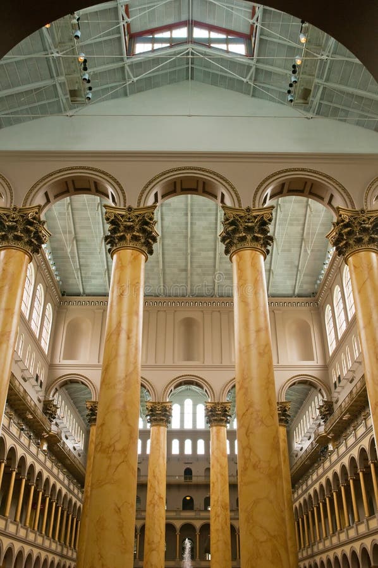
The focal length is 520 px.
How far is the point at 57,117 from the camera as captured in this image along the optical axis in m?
16.1

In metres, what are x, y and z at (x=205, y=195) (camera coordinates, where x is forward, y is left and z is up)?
(14.84, -0.46, 2.55)

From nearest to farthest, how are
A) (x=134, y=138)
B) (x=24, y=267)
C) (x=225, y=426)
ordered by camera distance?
(x=24, y=267) → (x=134, y=138) → (x=225, y=426)

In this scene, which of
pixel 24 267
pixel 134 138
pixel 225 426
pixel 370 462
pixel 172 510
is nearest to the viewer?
pixel 24 267

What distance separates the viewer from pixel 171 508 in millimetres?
42438

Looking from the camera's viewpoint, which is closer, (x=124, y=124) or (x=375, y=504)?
(x=124, y=124)

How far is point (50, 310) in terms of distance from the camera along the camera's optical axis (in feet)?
85.5

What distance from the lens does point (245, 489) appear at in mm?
8945

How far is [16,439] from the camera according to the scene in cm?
2148

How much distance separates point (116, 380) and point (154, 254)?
16476 mm

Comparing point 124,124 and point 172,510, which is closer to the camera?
point 124,124

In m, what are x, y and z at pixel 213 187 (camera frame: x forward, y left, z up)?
(14.45, -0.68, 2.71)

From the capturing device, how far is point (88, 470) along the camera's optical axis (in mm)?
20344

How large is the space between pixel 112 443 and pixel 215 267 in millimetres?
17988

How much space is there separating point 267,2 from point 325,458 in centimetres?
2691

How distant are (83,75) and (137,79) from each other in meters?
2.20

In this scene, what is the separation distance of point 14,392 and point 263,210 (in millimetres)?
13741

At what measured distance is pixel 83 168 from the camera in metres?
14.4

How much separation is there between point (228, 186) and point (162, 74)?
7.41 meters

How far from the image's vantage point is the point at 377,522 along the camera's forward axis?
19.5 m

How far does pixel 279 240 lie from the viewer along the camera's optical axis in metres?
25.3

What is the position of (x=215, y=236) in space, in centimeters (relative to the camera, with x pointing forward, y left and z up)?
(2542, -129, 232)
